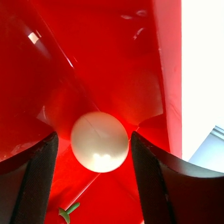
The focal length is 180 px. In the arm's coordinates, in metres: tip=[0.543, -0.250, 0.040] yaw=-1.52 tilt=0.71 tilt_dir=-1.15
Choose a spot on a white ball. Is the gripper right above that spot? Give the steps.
White ball: at (99, 147)
Going straight down, the gripper lands at: (93, 135)
Gap right in the image ≈ -0.005 m (measured parallel to the ground, though from here the point appears right of the landing spot)
Gap up in the image ≈ 0.000 m
Image right, in the arm's axes = (cos(yaw), sin(yaw)) = (cos(-1.52), sin(-1.52)) = (0.051, -0.999)
Image up, in the arm's axes = (-sin(yaw), cos(yaw)) = (0.999, 0.051)
Move = gap right × image right + gap up × image up = -0.005 × (0.051, -0.999) + 0.000 × (0.999, 0.051) = (0.000, 0.005) m
New position = tip + move = (0.543, -0.250) + (0.000, 0.005) = (0.543, -0.245) m
Distance to move = √(0.000² + 0.005²) = 0.005 m
Lined up (within 0.02 m)? 0.005 < 0.02, so yes
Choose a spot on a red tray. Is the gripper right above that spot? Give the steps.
Red tray: at (1, 70)
Going straight down, the gripper lands at: (93, 135)
Gap right in the image ≈ -0.048 m
Gap up in the image ≈ 0.065 m
Image right, in the arm's axes = (cos(yaw), sin(yaw)) = (cos(-1.52), sin(-1.52)) = (0.051, -0.999)
Image up, in the arm's axes = (-sin(yaw), cos(yaw)) = (0.999, 0.051)
Move = gap right × image right + gap up × image up = -0.048 × (0.051, -0.999) + 0.065 × (0.999, 0.051) = (0.062, 0.051) m
New position = tip + move = (0.543, -0.250) + (0.062, 0.051) = (0.605, -0.199) m
Distance to move = √(0.062² + 0.051²) = 0.080 m
Lined up (within 0.02 m)? 0.080 ≥ 0.02, so no
